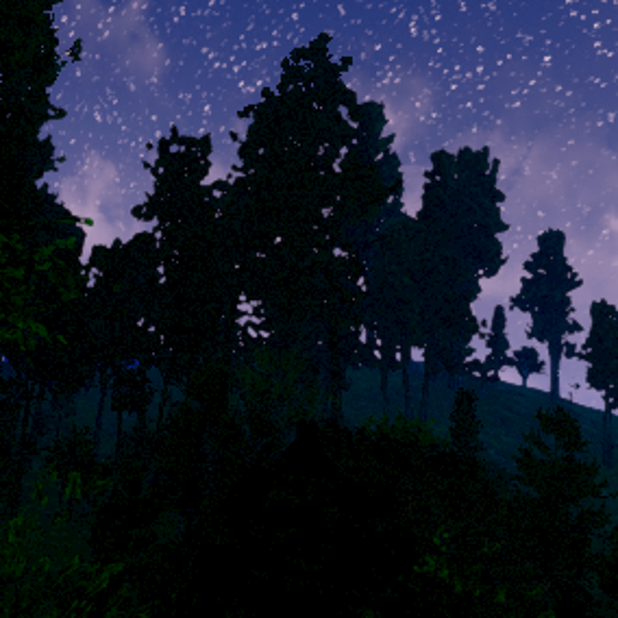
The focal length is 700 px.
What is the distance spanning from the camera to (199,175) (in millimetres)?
68777

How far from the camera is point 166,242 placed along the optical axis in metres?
68.3

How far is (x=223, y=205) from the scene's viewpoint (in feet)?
250

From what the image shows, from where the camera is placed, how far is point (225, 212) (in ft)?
232
